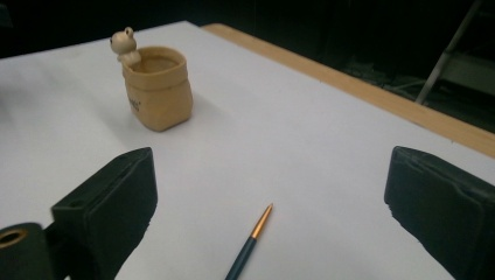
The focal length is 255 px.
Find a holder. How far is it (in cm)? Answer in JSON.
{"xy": [158, 87], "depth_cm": 27.2}
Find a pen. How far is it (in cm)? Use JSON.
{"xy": [248, 245], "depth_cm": 20.3}
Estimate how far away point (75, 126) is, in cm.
31.1
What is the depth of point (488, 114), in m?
1.573
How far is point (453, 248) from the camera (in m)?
0.063
